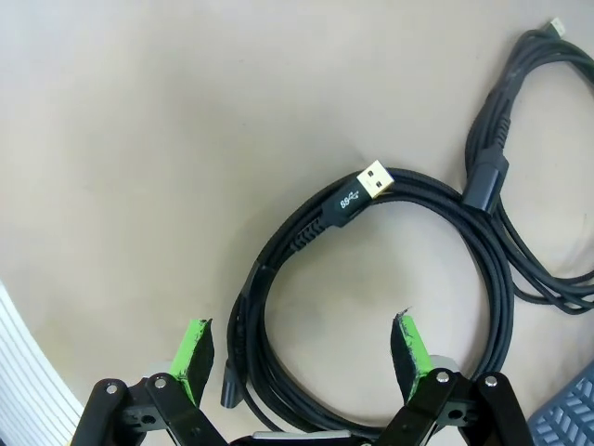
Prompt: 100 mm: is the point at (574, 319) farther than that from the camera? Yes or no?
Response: Yes

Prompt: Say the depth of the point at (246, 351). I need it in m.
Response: Around 0.175 m.

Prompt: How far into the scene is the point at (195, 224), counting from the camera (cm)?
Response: About 18.0 cm.

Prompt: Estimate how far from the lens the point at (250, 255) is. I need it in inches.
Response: Close to 7.1 in.

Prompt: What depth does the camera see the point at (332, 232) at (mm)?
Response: Looks like 176 mm.

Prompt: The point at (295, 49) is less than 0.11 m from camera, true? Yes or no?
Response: No

